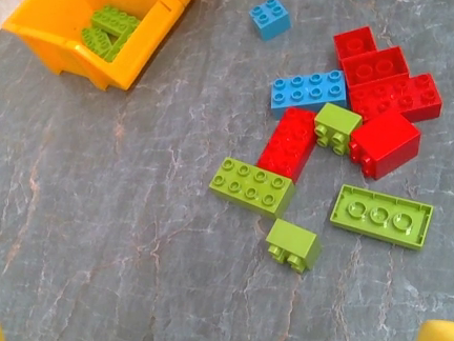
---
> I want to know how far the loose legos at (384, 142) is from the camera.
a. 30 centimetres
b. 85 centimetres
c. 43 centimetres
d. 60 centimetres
a
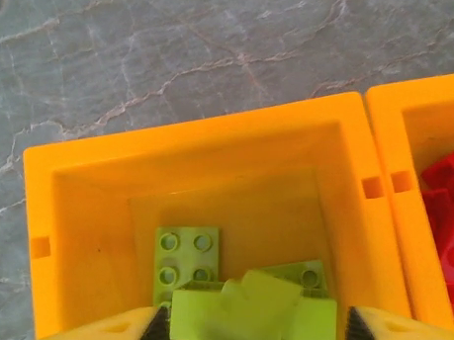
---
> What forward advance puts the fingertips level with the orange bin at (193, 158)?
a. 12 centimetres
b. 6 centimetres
b
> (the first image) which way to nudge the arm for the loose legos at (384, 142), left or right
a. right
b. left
a
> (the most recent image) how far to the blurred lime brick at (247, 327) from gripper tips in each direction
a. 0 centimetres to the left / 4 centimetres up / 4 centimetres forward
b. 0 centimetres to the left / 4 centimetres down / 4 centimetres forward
b
